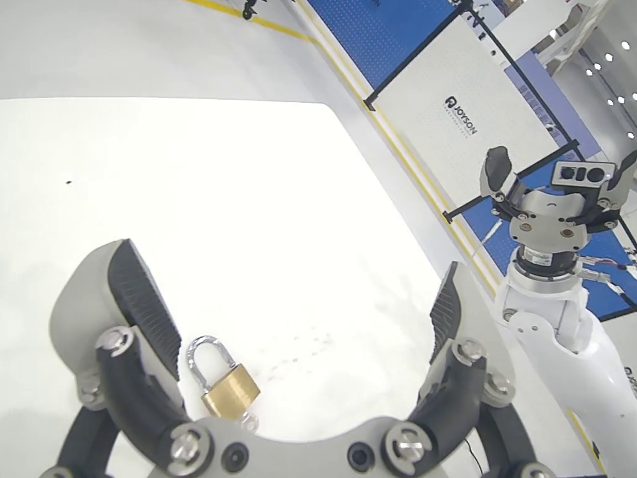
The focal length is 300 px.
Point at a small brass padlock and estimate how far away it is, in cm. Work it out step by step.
Pixel: (232, 394)
Edges: (202, 400), (246, 370)
Span in pixels = sqrt((246 - 202)**2 + (400 - 370)**2) = 53 px
True span ~ 4.4 cm
Depth = focal length * true span / span in pixels = 300 * 4.4 / 53 = 24.9 cm
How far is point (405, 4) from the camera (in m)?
2.521
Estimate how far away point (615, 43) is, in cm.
389.8
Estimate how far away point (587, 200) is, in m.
0.276
